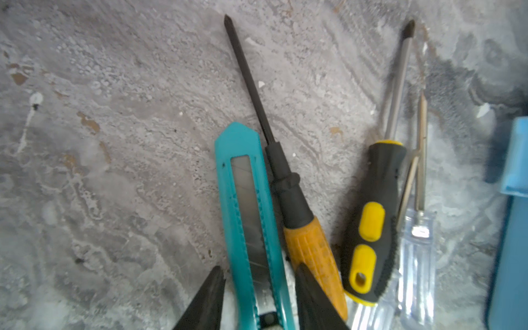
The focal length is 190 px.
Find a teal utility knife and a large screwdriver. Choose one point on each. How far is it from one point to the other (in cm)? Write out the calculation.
Teal utility knife: pixel (248, 214), depth: about 9.4 cm
Large screwdriver: pixel (308, 248), depth: about 9.4 cm
Difference across the image: about 3.4 cm
Depth difference = 9.4 - 9.4 = 0.0 cm
Distance = sqrt(difference across the image^2 + depth difference^2) = sqrt(3.4^2 + 0.0^2) = 3.4 cm
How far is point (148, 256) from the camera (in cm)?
9.9
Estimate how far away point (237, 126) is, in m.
0.095
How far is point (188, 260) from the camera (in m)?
0.102
